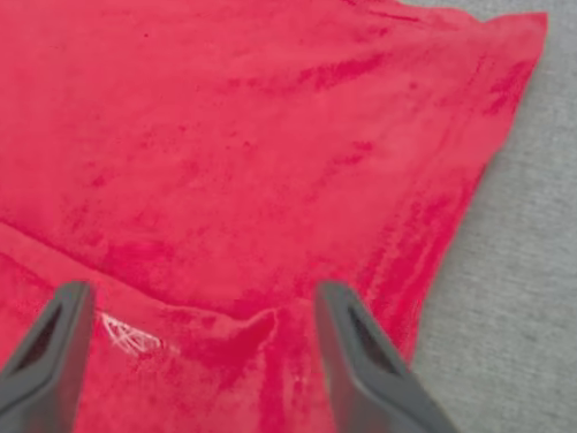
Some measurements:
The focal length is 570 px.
> From this vantage point, how far off is the point at [251, 99]?
8.2in
> From this vantage point, how far off is the point at [109, 399]?
5.8in
> From this vantage point, how far off is the point at [526, 365]?
6.4in
